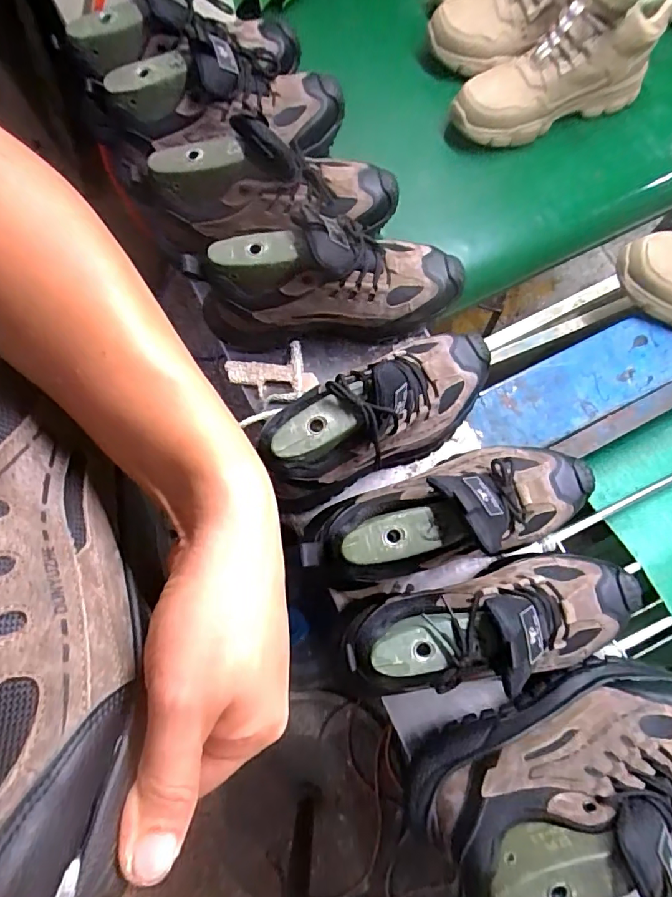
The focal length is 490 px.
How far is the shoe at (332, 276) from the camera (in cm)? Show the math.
Opposite edges: (207, 292), (464, 269)
Physical size parallel to the image plane ≈ 28.9 cm
Size in pixels = √((464 - 207)² + (292 - 269)²) = 258 px
Distance = focal length · physical size / size in pixels = 490 · 28.9 / 258 = 54.9 cm
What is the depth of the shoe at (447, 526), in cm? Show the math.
Opposite edges: (302, 565), (588, 468)
Physical size parallel to the image plane ≈ 29.8 cm
Size in pixels = √((588 - 302)² + (565 - 468)²) = 302 px
Distance = focal length · physical size / size in pixels = 490 · 29.8 / 302 = 48.4 cm
